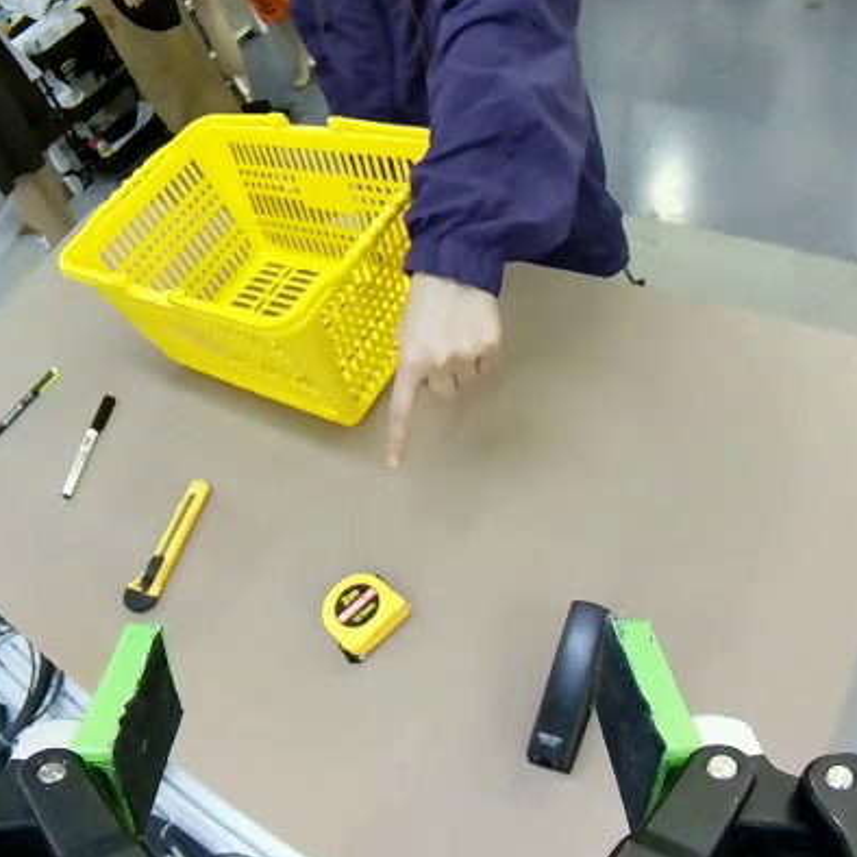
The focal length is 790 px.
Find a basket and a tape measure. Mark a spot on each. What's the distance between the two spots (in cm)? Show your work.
Basket: pixel (253, 244), depth: about 95.2 cm
Tape measure: pixel (364, 607), depth: about 61.1 cm
Offset in the image plane: about 38.1 cm
Depth offset = 95.2 - 61.1 = 34.1 cm
Distance = sqrt(offset in the image plane^2 + depth offset^2) = sqrt(38.1^2 + 34.1^2) = 51.1 cm
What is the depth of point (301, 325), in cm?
59.2
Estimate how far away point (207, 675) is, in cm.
64.0
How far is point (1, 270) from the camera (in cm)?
299.9
